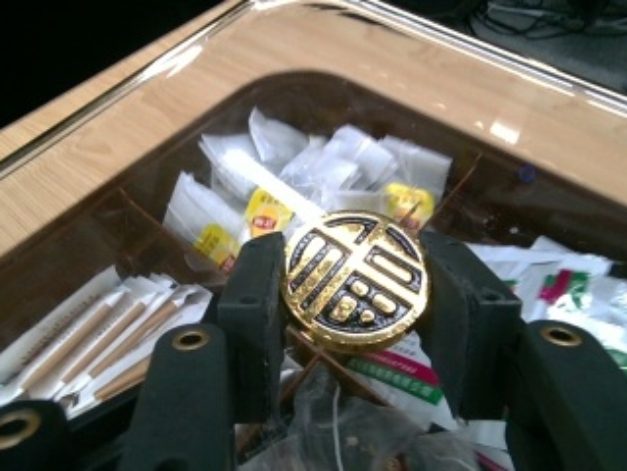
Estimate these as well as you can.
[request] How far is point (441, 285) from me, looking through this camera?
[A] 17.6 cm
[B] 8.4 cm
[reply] [B] 8.4 cm
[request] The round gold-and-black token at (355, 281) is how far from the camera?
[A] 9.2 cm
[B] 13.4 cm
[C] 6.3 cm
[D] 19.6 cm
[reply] [A] 9.2 cm
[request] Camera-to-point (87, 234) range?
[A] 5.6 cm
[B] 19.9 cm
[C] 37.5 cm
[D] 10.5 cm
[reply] [B] 19.9 cm
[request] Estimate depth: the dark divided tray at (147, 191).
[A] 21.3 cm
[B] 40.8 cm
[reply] [A] 21.3 cm
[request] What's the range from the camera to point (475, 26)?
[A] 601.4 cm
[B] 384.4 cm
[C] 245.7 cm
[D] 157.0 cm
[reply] [D] 157.0 cm
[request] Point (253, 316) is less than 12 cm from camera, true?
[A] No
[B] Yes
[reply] [B] Yes
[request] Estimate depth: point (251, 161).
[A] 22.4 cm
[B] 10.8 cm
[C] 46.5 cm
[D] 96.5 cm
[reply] [A] 22.4 cm
